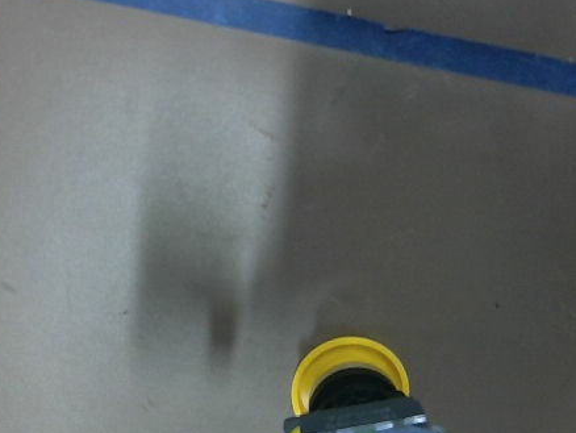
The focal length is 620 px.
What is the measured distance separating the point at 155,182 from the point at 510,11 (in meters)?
0.117

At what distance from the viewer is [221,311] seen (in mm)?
198

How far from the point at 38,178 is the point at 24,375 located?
0.215 feet

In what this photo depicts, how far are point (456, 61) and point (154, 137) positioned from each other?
3.68 inches

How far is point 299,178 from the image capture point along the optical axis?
19.0 centimetres

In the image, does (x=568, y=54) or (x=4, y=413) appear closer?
(x=568, y=54)

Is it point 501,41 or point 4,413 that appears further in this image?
point 4,413

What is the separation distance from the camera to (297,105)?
187mm

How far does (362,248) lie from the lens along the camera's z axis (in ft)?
0.638

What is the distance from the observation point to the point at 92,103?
0.612 ft

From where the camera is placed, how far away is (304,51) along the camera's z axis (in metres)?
0.184

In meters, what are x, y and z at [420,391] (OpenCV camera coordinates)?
(0.044, 0.058, 0.202)

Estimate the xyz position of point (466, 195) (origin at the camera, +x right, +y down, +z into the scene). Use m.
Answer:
(0.056, -0.007, 0.191)

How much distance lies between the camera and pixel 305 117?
18.7 cm

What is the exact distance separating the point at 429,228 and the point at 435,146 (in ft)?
0.084

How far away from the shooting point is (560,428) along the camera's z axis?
205 millimetres

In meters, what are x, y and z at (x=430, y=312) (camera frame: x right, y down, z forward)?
(0.046, 0.031, 0.197)

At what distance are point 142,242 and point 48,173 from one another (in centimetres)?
3.5

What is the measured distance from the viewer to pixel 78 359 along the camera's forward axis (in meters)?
0.201

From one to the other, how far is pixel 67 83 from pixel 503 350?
0.524 ft

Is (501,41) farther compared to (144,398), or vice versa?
(144,398)
